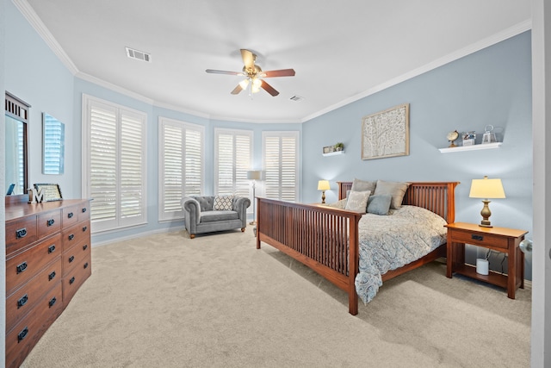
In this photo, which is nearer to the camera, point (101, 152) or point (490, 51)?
point (490, 51)

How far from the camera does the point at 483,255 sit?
277cm

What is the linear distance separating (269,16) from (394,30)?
141 centimetres

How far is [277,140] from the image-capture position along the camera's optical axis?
6113 mm

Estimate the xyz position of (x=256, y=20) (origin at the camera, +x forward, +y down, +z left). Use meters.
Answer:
(2.36, -1.71, 0.20)

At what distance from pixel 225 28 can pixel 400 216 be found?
314 cm

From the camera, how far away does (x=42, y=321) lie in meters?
1.63

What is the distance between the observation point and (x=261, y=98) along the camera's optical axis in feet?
15.1

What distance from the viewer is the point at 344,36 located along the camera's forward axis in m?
2.62

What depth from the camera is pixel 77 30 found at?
100 inches

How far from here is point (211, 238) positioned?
437 centimetres

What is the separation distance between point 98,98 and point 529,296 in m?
6.23

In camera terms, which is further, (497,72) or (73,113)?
(73,113)

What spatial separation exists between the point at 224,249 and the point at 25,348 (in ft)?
7.75

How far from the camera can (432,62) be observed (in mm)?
3182

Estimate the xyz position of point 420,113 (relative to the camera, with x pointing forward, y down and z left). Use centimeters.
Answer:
(341, -107, -219)

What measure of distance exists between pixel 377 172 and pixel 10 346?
4483 millimetres

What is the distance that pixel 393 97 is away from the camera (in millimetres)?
3777

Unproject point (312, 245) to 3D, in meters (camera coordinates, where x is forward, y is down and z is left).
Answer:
(2.58, 0.70, -0.42)

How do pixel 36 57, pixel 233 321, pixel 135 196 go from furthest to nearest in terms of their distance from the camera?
pixel 135 196 > pixel 36 57 > pixel 233 321

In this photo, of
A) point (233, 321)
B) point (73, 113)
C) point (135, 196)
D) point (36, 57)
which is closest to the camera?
point (233, 321)

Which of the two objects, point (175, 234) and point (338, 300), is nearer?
point (338, 300)

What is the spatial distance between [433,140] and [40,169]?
5095mm
